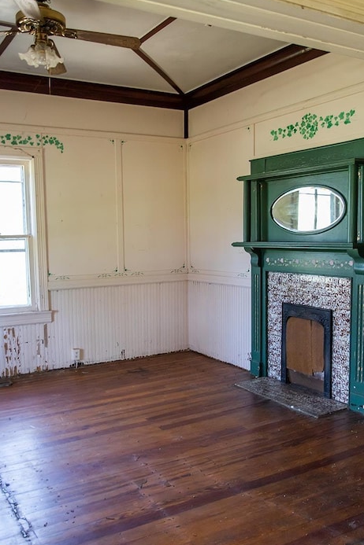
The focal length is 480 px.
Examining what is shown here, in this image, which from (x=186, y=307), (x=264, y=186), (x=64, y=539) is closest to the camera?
(x=64, y=539)

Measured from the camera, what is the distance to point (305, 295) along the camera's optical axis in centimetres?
442

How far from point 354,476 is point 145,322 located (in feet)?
11.0

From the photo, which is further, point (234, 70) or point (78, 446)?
point (234, 70)

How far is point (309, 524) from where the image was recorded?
2.39 meters

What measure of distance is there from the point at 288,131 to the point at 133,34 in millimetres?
1618

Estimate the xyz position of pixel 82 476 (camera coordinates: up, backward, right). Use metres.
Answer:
(-1.26, -2.90, -0.62)

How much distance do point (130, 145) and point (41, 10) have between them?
9.33 feet

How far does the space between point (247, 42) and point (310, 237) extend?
68.6 inches

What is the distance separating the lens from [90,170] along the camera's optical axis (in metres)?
5.39

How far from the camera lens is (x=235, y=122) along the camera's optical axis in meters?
5.16

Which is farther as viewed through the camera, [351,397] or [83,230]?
[83,230]

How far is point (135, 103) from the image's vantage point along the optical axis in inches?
221

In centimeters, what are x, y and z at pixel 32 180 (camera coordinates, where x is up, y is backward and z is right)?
(97, -508, -158)

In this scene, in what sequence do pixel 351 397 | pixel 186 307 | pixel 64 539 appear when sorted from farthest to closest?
pixel 186 307 > pixel 351 397 > pixel 64 539

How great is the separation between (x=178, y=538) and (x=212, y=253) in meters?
3.68

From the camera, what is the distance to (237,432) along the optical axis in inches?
139

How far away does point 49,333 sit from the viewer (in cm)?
523

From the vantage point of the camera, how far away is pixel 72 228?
209 inches

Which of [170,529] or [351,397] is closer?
[170,529]

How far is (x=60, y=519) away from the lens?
8.04 feet

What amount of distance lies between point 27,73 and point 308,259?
11.0 feet

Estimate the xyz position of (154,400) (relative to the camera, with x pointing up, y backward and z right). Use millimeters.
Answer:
(-1156, -4264, -252)
